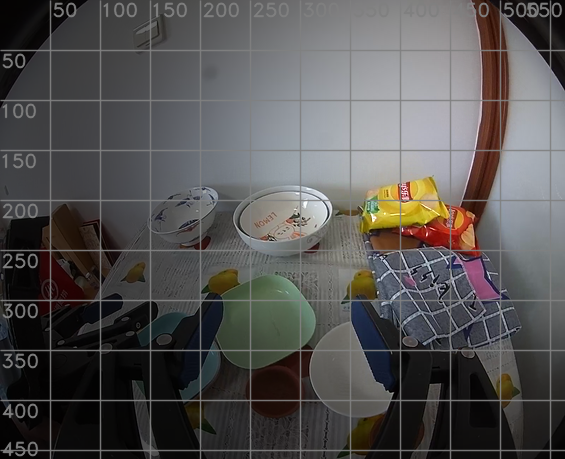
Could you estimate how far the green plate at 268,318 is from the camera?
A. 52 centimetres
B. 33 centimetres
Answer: B. 33 centimetres
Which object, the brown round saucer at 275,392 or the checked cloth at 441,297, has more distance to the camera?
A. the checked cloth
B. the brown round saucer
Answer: A. the checked cloth
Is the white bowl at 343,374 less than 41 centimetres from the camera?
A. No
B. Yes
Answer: B. Yes
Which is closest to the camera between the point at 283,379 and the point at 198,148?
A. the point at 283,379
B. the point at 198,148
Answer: A. the point at 283,379
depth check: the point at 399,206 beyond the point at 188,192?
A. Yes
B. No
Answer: B. No
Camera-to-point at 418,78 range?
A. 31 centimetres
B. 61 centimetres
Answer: A. 31 centimetres
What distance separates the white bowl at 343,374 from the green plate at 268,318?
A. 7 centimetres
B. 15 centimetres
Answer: B. 15 centimetres
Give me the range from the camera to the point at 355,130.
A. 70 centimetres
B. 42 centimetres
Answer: B. 42 centimetres
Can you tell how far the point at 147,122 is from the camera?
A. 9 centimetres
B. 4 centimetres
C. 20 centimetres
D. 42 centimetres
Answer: D. 42 centimetres
